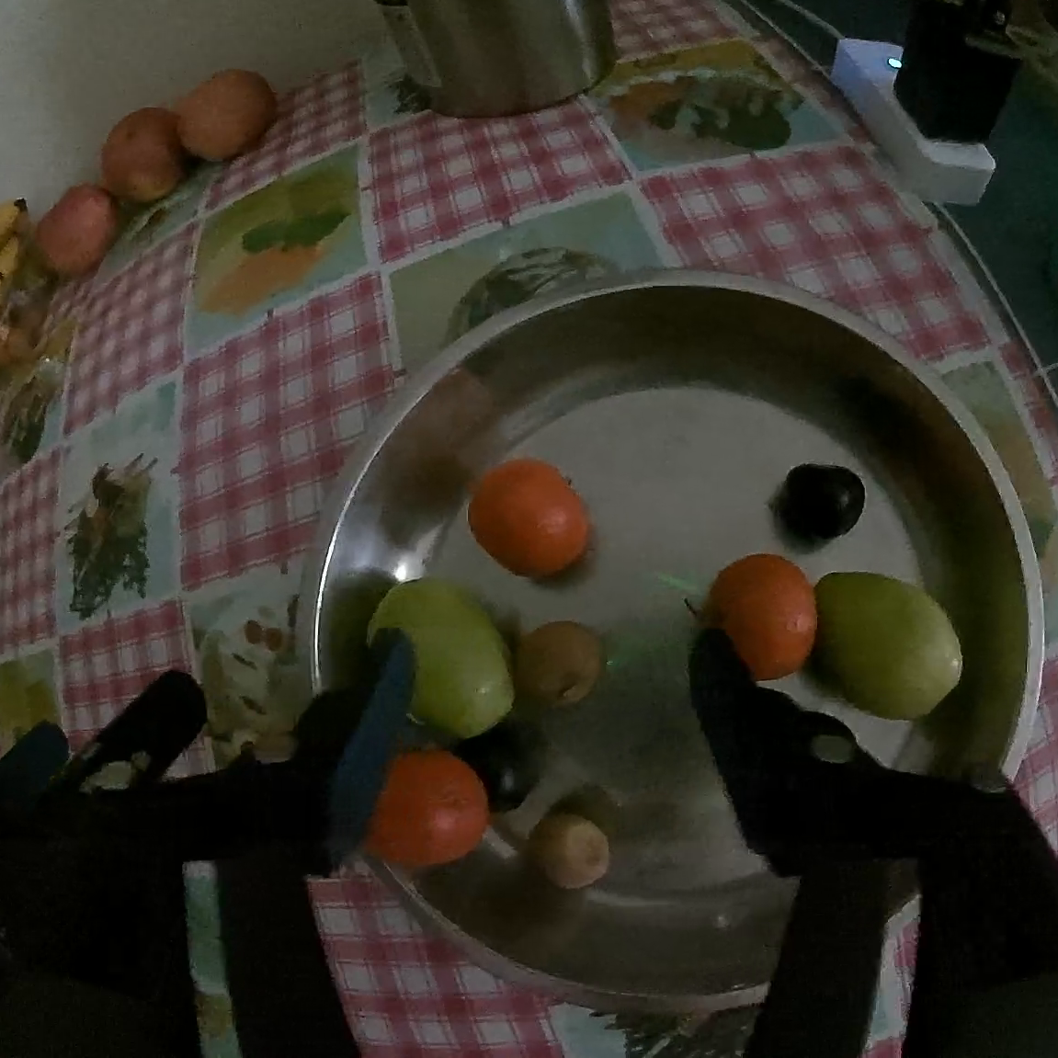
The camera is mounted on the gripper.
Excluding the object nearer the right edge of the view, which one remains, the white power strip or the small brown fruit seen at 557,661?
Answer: the small brown fruit
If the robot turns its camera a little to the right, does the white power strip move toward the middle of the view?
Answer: yes
